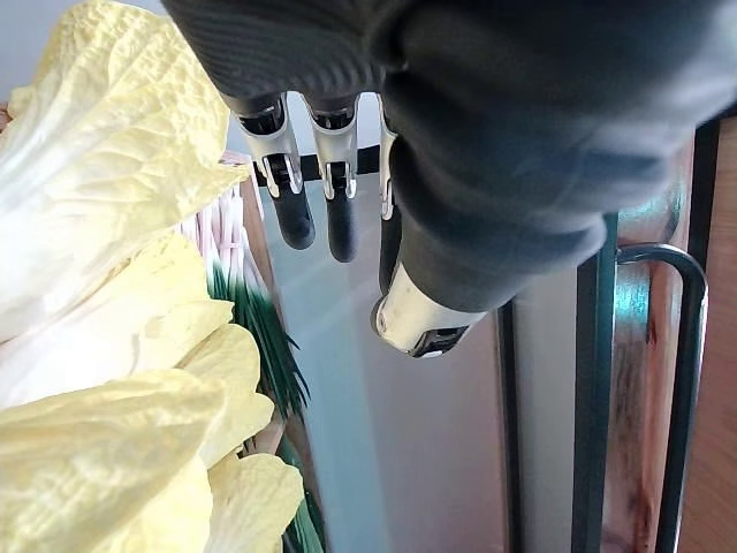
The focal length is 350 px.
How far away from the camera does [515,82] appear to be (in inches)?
1.68

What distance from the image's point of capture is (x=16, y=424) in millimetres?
112

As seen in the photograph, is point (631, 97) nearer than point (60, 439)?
Yes

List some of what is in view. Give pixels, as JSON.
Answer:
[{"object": "grey wall panel", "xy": [347, 438]}]

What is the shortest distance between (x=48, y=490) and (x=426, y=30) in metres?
0.149

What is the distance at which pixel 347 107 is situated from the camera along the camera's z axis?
135mm

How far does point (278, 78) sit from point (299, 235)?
102 millimetres

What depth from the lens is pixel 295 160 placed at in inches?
5.98

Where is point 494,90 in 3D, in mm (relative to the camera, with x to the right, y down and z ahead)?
(15, -25, 44)

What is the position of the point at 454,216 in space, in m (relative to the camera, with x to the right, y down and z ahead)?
(0.013, -0.013, 0.063)

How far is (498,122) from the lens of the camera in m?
0.047

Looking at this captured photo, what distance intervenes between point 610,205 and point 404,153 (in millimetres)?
37

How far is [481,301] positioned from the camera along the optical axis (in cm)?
8.4

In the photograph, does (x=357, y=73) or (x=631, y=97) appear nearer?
(x=631, y=97)

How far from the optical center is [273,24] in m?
0.058

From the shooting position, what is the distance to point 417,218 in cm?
7.0

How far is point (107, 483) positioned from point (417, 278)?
116 millimetres

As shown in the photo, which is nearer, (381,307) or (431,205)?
(431,205)
